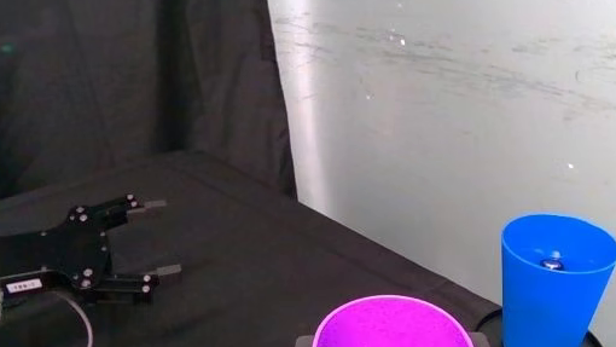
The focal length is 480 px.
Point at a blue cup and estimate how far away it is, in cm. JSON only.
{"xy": [558, 258], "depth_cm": 29.7}
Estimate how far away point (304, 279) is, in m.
0.53
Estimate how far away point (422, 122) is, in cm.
85.1
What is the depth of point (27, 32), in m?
0.69
